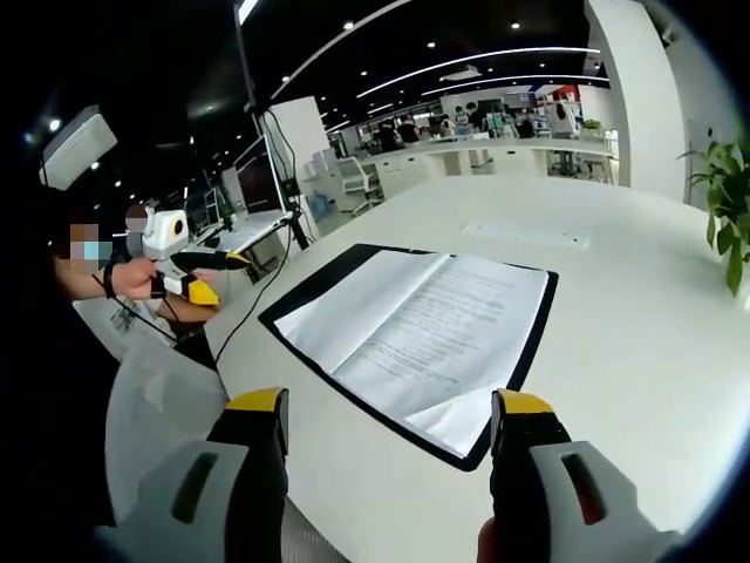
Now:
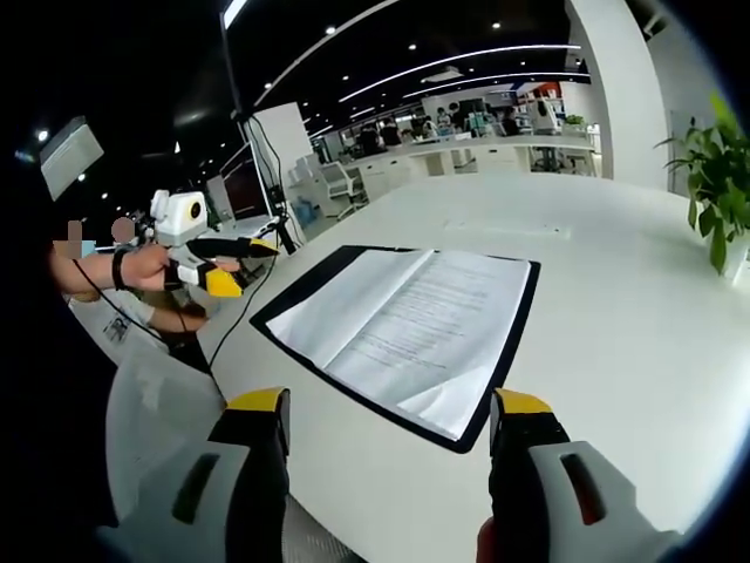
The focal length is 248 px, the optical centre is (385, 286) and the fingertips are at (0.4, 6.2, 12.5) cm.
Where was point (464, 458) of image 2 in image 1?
[470, 474]
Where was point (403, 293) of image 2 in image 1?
[416, 299]
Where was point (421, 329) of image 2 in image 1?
[433, 338]
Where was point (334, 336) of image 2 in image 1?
[343, 340]
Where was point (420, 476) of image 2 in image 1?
[422, 492]
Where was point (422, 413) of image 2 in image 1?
[430, 429]
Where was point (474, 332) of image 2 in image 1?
[487, 345]
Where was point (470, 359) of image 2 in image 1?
[483, 373]
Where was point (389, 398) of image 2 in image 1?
[397, 410]
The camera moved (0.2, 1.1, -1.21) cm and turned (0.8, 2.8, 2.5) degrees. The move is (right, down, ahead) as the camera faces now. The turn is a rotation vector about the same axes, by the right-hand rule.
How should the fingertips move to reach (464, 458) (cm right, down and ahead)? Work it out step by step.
Match in image 1: (470, 474)
Lens distortion: too large to triangulate
Depth ~ 16.9 cm
Right of the camera ~ 6.9 cm
Down from the camera ~ 14.9 cm
From the fingertips = (right, down, depth) - fingertips = (6.9, 14.9, 16.9) - (0.4, 6.2, 12.5) = (6.5, 8.7, 4.4) cm
Is that point where the fingertips would close? no
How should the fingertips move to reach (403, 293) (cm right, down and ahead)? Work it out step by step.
Match in image 1: (416, 299)
Lens distortion: small
With the camera's turn undone = (416, 299) rotated by (-0.8, -2.8, -2.5) degrees = (404, 301)
Shift in y = 301 - 293 = 8 px, too small to triangulate
Depth ~ 37.9 cm
Right of the camera ~ 2.9 cm
Down from the camera ~ 1.1 cm
From the fingertips = (right, down, depth) - fingertips = (2.9, 1.1, 37.9) - (0.4, 6.2, 12.5) = (2.5, -5.1, 25.4) cm
Is that point where the fingertips would close? no
